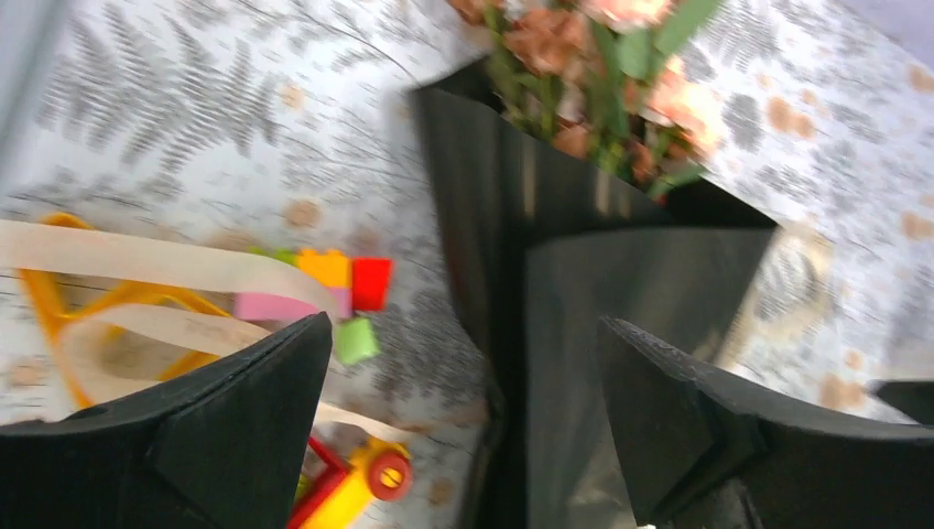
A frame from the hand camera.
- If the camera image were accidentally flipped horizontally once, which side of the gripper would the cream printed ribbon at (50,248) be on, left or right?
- Right.
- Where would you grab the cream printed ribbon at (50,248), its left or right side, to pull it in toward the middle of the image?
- Right.
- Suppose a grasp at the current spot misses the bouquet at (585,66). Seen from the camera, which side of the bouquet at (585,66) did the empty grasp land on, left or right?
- Left.
